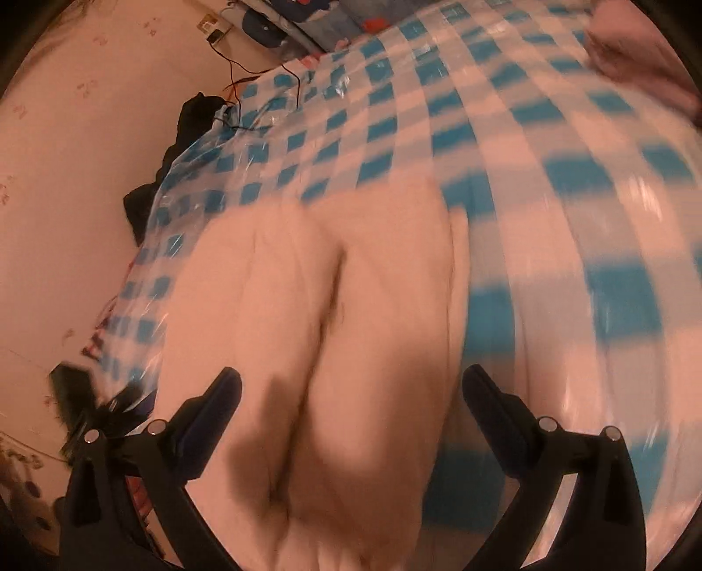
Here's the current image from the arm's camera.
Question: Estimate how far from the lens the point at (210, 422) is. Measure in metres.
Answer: About 0.074 m

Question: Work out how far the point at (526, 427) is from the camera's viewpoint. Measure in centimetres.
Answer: About 6.2 cm

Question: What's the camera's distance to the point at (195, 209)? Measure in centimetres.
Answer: About 55.4 cm

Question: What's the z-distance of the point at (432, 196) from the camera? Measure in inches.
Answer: About 6.8 in

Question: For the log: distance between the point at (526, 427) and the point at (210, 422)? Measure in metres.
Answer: About 0.101 m

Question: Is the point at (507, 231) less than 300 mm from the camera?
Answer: Yes

